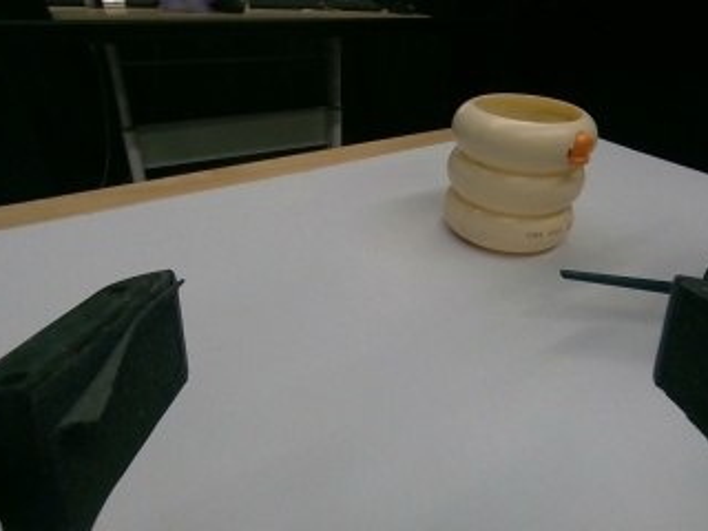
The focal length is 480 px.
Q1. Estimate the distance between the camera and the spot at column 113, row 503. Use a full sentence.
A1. The range from the camera to the spot at column 113, row 503 is 19.0 centimeters.

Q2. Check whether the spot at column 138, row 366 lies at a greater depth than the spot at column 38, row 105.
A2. Nope

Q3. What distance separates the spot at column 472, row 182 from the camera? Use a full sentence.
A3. The camera is separated from the spot at column 472, row 182 by 34.4 centimeters.

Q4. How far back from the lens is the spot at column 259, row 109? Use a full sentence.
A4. From the lens, the spot at column 259, row 109 is about 179.2 centimeters away.

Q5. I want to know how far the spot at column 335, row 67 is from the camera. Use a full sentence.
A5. The spot at column 335, row 67 sits 177.1 centimeters from the camera.

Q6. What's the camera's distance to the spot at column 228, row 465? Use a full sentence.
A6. In this image, the depth of the spot at column 228, row 465 is roughly 20.5 centimeters.

